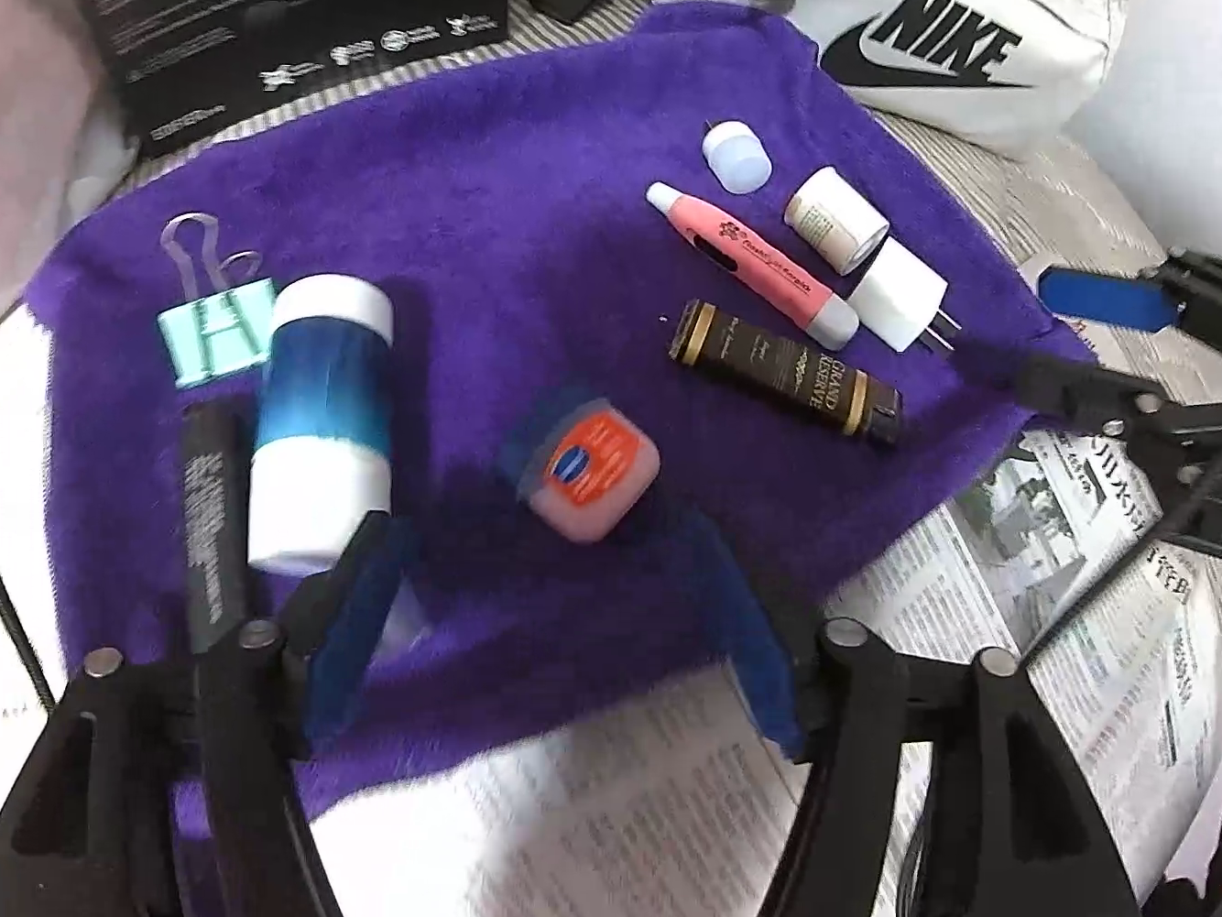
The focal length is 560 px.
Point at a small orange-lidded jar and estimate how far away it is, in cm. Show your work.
Position in the image: (577, 458)
Edge pixels: (527, 416), (630, 509)
Size in the image = √((630 - 527)² + (509 - 416)²) = 139 px
True size ≈ 3.5 cm
Depth = focal length × true size / size in the image = 560 × 3.5 / 139 = 14.1 cm
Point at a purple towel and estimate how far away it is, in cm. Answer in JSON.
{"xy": [485, 193], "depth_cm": 20.4}
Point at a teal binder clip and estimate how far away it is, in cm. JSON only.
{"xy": [216, 333], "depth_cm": 15.8}
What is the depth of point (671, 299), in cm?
18.4
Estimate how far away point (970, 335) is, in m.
0.177
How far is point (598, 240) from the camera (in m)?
0.195
